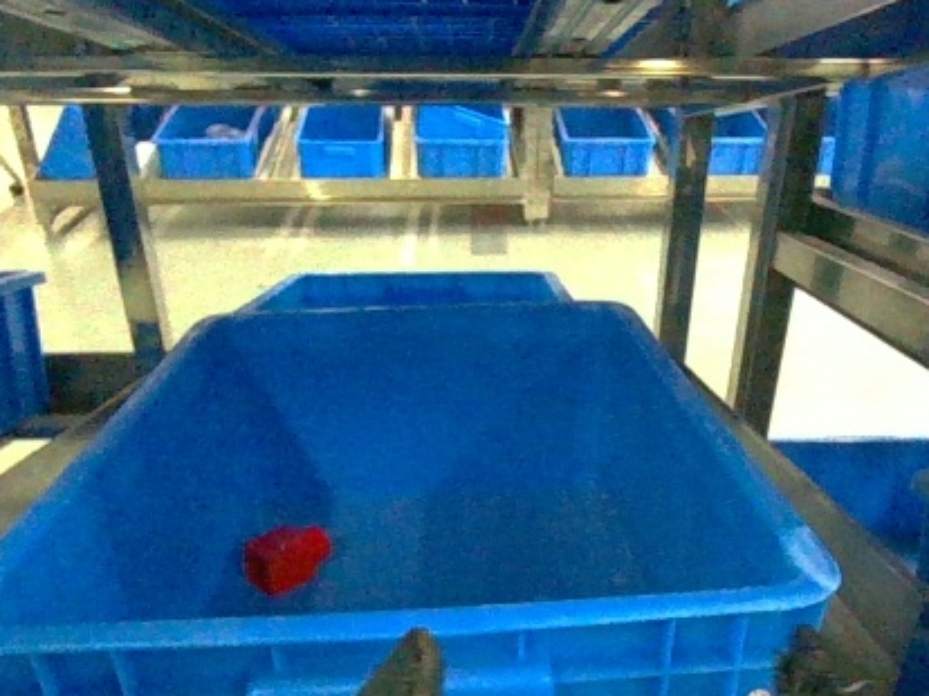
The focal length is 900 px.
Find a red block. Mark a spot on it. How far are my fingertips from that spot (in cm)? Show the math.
Where the fingertips would meet: at (592, 686), depth ≈ 10.1 cm
Red block: at (288, 560), depth ≈ 62.0 cm
Ahead = object depth - fingertip depth = 62.0 - 10.1 = 51.9 cm
Right of the fingertips ≈ -16.3 cm
Down from the fingertips ≈ 3.1 cm
Distance = √(ahead² + right² + down²) = √(51.9² + (-16.3)² + 3.1²) = 54.5 cm
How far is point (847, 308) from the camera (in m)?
0.869
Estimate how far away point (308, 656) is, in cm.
30.4
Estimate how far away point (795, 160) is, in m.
0.983
